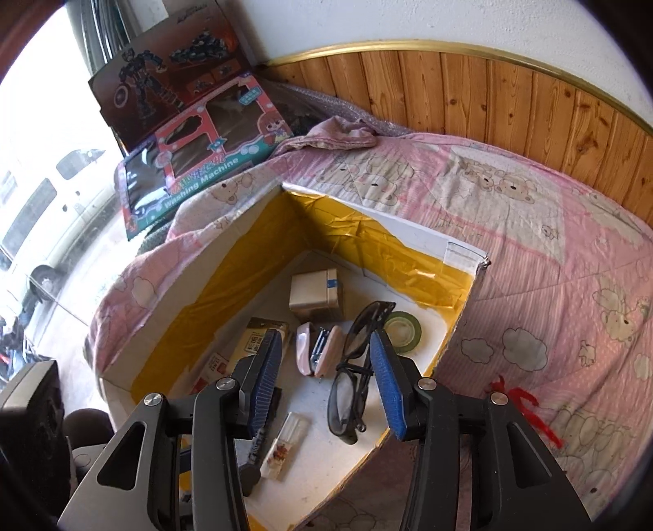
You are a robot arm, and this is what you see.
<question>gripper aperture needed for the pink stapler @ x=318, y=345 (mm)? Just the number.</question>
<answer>49</answer>
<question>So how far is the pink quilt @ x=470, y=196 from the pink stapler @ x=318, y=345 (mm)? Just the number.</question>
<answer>331</answer>
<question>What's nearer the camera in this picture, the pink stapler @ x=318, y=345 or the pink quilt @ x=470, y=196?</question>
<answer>pink stapler</answer>
